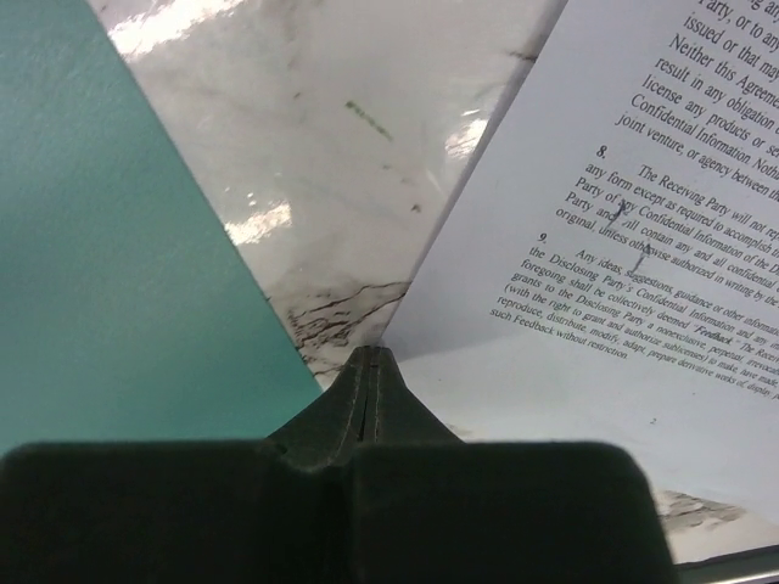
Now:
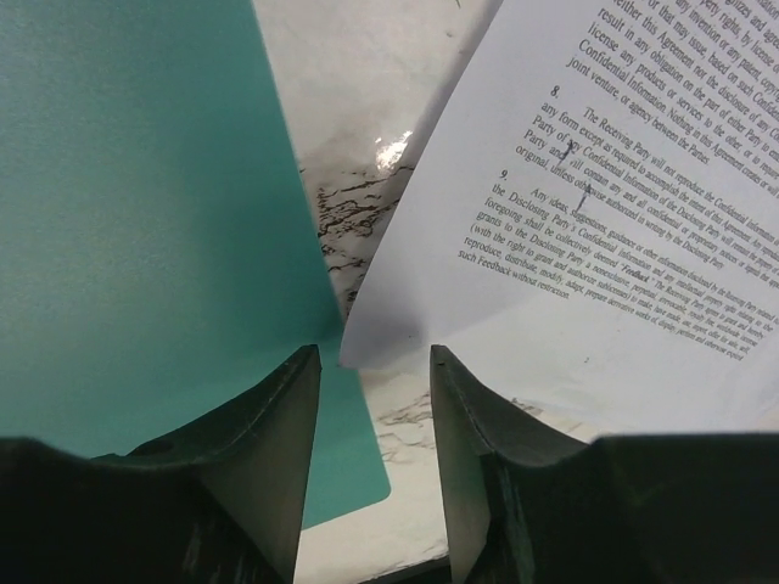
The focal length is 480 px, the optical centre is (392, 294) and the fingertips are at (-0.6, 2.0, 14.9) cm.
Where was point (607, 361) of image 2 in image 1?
[681, 424]
